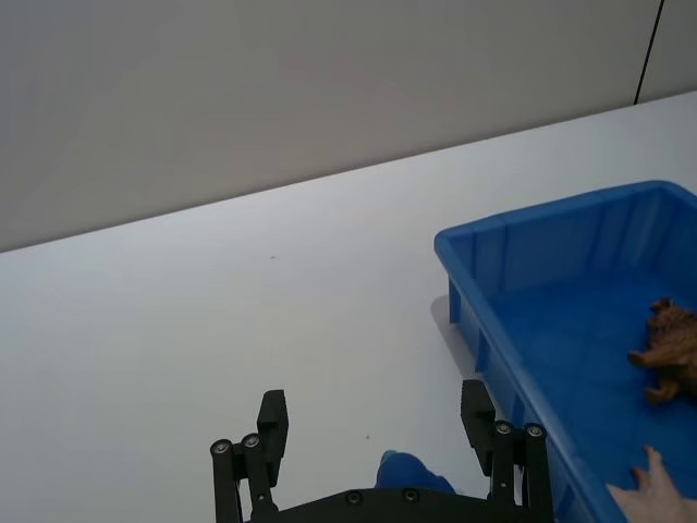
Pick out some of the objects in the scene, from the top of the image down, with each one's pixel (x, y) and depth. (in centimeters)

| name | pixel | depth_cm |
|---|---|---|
| blue plastic bin | [550, 302] | 31.4 |
| brown animal toy | [671, 345] | 23.9 |

